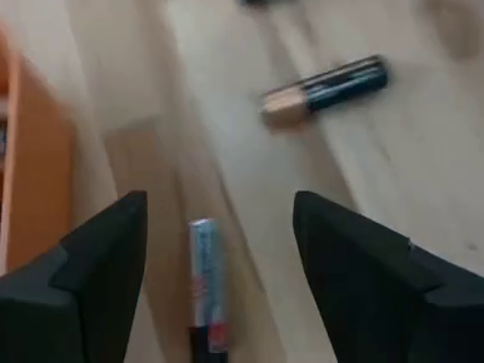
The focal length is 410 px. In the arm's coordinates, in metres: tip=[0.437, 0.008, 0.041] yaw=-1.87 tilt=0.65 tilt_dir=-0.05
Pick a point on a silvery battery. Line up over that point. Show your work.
Silvery battery: at (205, 238)
Spot straight below the gripper: (241, 225)
Error right in the image ≈ -0.013 m
Error up in the image ≈ -0.005 m
Image right, in the arm's axes = (cos(yaw), sin(yaw)) = (cos(-1.87), sin(-1.87)) = (-0.295, -0.956)
Image up, in the arm's axes = (-sin(yaw), cos(yaw)) = (0.956, -0.295)
Move = error right × image right + error up × image up = -0.013 × (-0.295, -0.956) + (-0.005) × (0.956, -0.295) = (-0.001, 0.014) m
Goal = tip + move = (0.437, 0.008) + (-0.001, 0.014) = (0.436, 0.022) m
Distance to move = √((-0.001)² + 0.014²) = 0.014 m
Lined up to begin with (within 0.02 m)? 0.014 < 0.02, so yes
